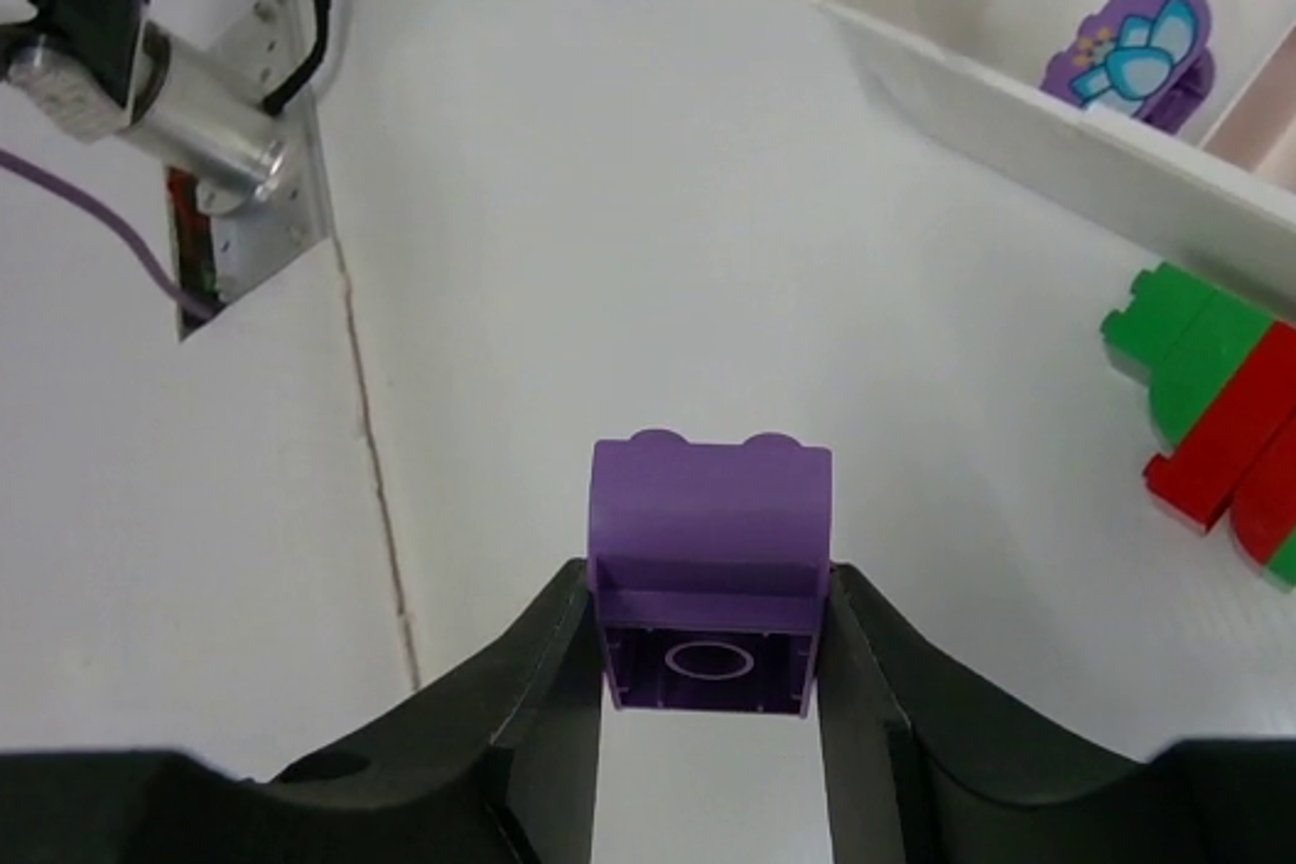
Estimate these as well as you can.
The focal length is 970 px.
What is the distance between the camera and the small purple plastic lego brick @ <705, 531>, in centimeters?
Close to 12.6 cm.
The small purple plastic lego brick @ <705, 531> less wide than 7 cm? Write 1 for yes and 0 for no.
1
